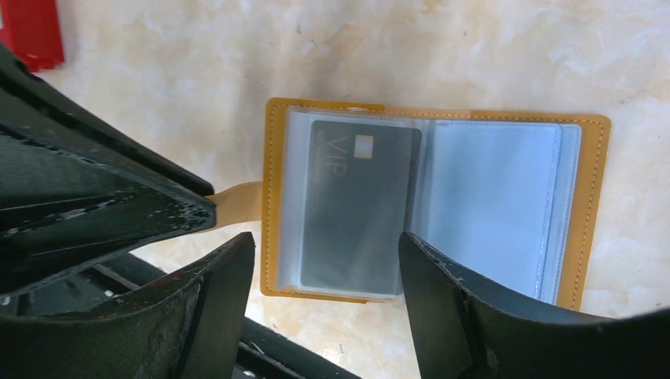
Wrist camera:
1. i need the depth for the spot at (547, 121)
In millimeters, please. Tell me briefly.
The distance from the camera to the spot at (547, 121) is 157 mm.
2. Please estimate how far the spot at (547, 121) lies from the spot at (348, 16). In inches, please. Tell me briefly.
The Euclidean distance from the spot at (547, 121) to the spot at (348, 16) measures 4.4 in.
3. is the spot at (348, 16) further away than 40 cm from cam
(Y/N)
N.
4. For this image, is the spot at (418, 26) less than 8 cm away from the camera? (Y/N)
N.
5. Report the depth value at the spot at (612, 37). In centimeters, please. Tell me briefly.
From the viewpoint of this photo, the spot at (612, 37) is 14.6 cm away.
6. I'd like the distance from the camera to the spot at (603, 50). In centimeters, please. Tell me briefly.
From the viewpoint of this photo, the spot at (603, 50) is 14.8 cm away.
